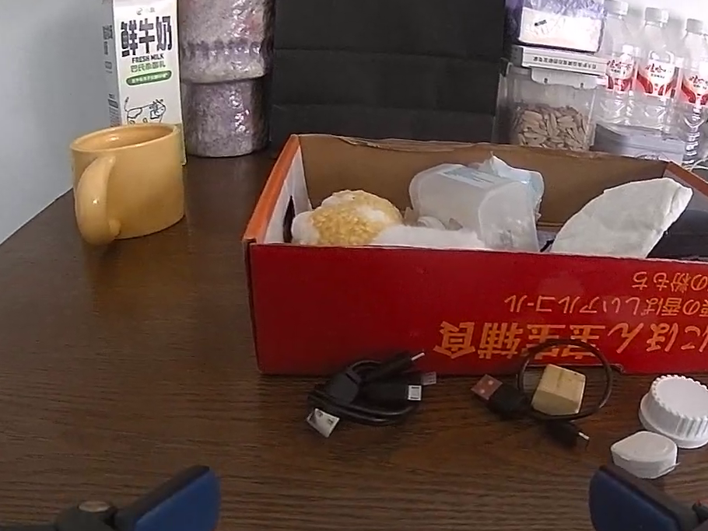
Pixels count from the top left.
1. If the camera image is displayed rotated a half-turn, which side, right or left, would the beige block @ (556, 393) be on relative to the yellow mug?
left
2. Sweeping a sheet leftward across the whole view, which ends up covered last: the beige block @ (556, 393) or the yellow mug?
the yellow mug
